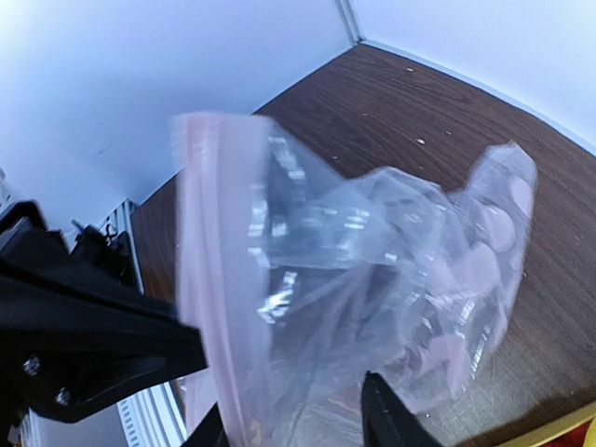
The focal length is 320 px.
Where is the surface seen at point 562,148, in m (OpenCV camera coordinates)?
(0.387, -0.108, 0.351)

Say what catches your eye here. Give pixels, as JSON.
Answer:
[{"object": "zipper strip", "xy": [209, 233]}]

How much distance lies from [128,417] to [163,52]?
67.9 cm

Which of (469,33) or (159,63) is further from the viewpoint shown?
(159,63)

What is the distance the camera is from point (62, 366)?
0.265ft

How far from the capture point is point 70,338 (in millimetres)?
68

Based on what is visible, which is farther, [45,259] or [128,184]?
[128,184]

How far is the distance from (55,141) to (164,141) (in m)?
0.258

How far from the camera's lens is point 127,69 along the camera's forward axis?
52.3 centimetres

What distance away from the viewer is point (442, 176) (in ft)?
1.350

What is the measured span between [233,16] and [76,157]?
462 millimetres

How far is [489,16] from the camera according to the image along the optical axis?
36.9 centimetres

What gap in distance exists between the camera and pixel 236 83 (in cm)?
67.2

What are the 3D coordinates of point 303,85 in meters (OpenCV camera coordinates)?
(0.001, -0.306, 0.667)

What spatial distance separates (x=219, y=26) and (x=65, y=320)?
67.7 centimetres

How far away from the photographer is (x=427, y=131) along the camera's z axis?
463 millimetres

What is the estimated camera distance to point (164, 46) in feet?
1.757

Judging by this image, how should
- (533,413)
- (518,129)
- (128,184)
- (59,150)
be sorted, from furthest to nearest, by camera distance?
1. (128,184)
2. (59,150)
3. (518,129)
4. (533,413)
